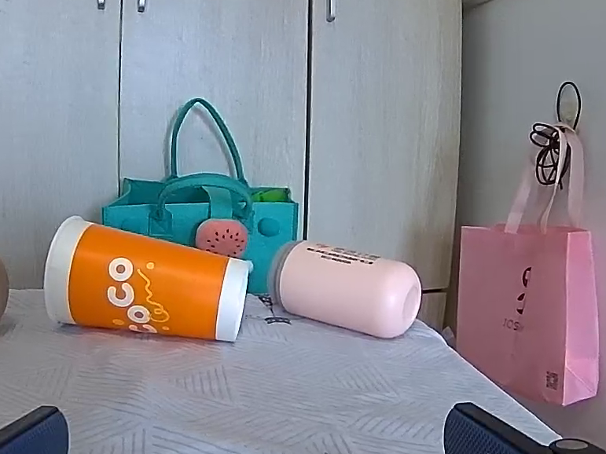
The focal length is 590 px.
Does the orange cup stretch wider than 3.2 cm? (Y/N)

Y

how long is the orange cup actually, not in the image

13.9 cm

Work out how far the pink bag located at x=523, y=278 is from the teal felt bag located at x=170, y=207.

57.3 cm

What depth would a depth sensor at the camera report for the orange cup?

38.8 cm

